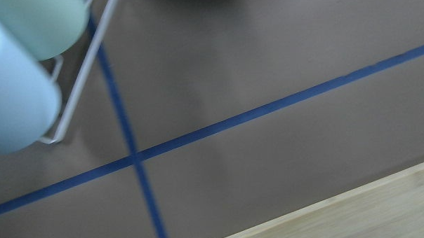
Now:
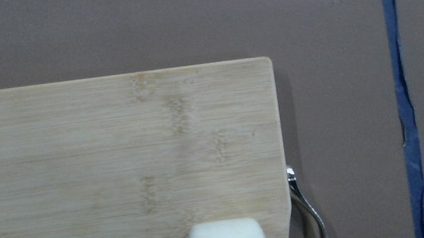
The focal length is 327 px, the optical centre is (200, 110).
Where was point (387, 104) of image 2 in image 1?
out of view
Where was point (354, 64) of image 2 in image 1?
out of view
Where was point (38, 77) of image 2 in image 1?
[358, 182]
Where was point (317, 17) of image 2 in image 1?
out of view
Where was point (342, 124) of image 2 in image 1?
out of view
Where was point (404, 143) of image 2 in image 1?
out of view
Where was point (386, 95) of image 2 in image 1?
out of view
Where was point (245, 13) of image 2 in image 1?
out of view
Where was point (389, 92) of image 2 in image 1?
out of view
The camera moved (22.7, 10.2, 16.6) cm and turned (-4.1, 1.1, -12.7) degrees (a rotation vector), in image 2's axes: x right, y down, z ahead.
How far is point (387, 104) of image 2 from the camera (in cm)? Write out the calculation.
In image 1: out of view, so can't triangulate
Depth: about 18.8 cm
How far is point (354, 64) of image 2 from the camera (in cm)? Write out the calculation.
In image 1: out of view, so can't triangulate
Depth: about 18.7 cm
